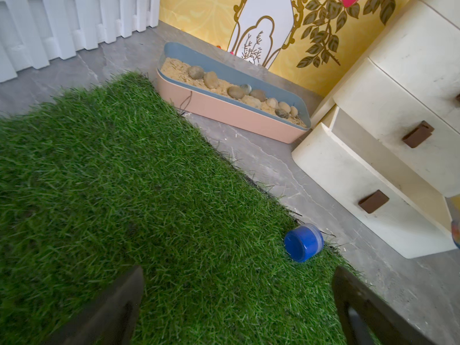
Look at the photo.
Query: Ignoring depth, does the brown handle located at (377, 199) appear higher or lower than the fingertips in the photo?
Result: Higher.
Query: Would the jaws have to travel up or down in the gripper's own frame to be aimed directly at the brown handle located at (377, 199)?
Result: Down.
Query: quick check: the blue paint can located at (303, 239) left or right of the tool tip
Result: Right.
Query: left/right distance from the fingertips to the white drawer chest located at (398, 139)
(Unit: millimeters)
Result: Right by 278 mm.
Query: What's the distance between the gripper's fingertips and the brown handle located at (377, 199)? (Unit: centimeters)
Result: 29.3 cm.
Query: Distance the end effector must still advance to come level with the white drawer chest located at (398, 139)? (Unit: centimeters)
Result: 24.8 cm.
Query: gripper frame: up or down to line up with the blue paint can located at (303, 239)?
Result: Down.
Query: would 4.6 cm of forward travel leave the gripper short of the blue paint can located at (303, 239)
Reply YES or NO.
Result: YES.
